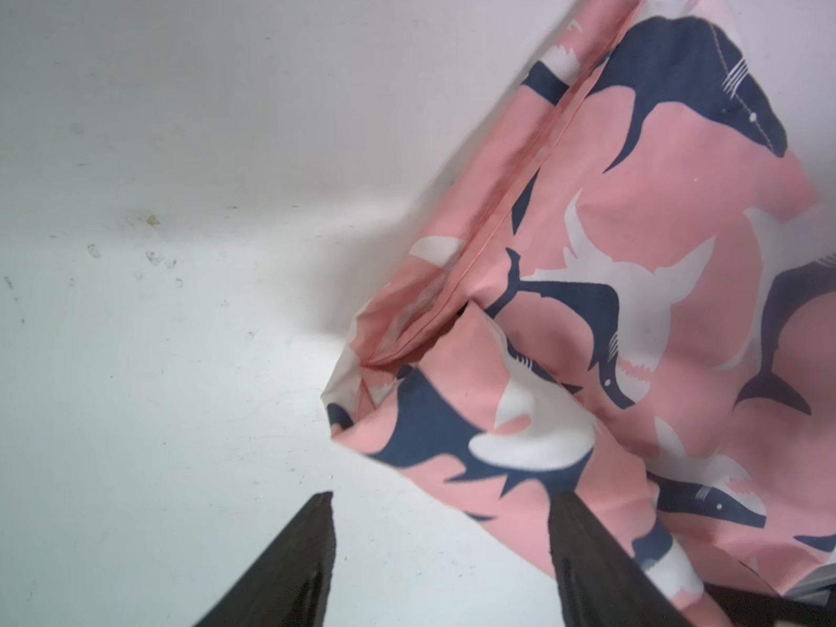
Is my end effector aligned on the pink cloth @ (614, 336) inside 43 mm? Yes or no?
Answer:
No
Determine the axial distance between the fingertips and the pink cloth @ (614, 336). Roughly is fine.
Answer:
11 cm
